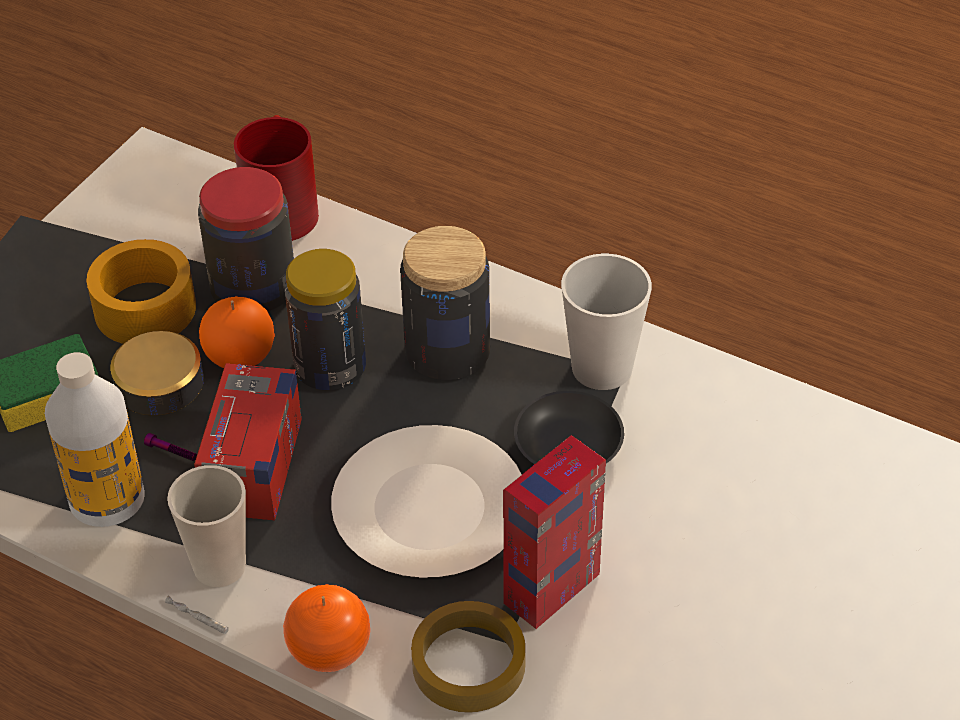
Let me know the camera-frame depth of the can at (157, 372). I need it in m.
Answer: ~1.78 m
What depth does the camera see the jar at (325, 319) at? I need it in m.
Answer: ~1.73 m
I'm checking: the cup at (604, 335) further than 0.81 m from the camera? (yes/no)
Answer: Yes
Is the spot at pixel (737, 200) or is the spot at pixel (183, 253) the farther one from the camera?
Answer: The spot at pixel (737, 200)
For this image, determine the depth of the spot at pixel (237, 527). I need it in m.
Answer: ~1.60 m
